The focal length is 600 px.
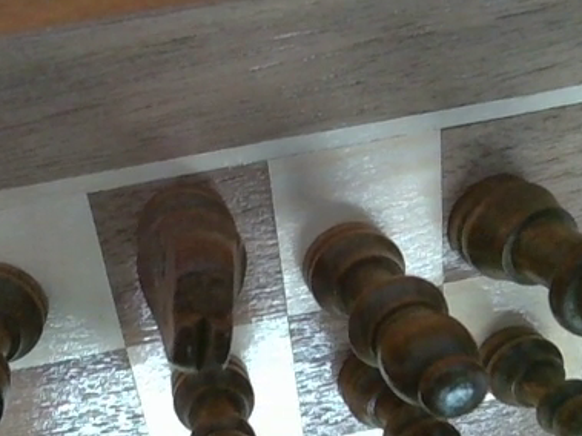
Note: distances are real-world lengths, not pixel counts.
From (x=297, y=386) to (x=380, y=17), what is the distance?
0.222 feet

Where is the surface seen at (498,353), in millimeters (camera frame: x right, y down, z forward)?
(40, 26, 119)

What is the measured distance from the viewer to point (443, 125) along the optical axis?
108 millimetres

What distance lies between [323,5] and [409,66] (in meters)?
0.02

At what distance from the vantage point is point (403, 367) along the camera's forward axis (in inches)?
3.02

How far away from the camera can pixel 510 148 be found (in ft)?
0.37

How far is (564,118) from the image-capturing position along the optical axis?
113 mm

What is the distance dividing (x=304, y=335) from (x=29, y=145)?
0.06m

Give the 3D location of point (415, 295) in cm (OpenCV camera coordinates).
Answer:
(1.7, 1.1, 8.6)

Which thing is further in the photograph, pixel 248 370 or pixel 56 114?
pixel 248 370

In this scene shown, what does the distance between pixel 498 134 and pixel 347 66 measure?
0.03m

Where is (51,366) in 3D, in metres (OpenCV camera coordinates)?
(-0.044, 0.027, 0.103)

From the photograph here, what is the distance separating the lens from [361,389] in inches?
4.42

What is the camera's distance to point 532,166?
114mm

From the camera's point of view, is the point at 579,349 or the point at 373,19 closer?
the point at 373,19

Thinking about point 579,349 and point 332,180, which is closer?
point 332,180

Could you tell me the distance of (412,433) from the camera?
9.8 cm

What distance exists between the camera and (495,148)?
0.11m

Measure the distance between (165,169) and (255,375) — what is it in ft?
0.14

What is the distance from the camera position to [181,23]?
9.3 cm
